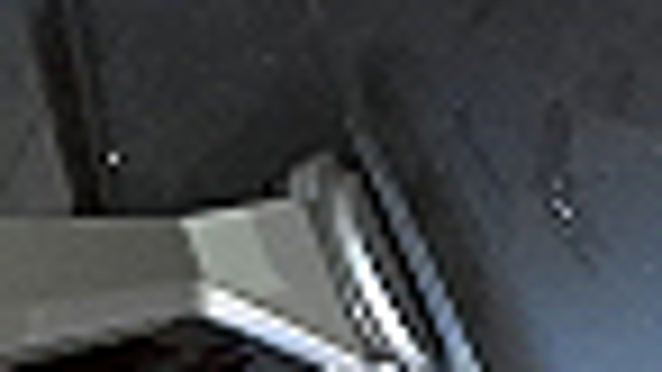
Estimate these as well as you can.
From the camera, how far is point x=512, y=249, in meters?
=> approximately 0.394 m
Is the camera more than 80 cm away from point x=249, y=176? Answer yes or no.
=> no
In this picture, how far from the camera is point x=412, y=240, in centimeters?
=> approximately 37.5 cm
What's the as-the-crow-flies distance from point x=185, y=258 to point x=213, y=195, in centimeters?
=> approximately 23.2 cm
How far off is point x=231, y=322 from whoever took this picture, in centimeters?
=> approximately 27.2 cm
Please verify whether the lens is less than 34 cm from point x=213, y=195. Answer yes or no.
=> no
